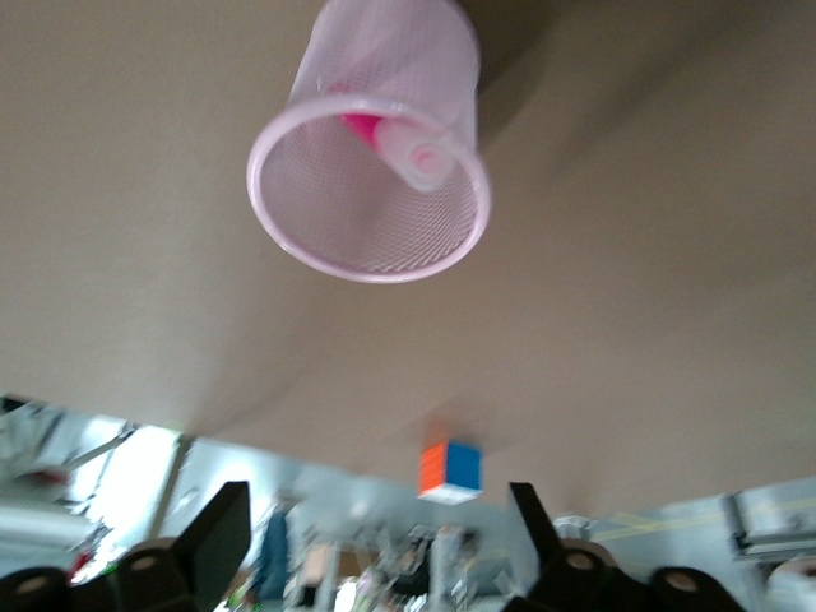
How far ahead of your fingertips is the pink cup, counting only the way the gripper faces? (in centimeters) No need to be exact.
It's 9 centimeters.
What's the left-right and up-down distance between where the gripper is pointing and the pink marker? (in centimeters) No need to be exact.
The offset is 1 centimeter to the right and 13 centimeters up.
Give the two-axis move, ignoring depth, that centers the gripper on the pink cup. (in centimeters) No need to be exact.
About 1 centimeter to the left and 13 centimeters up.
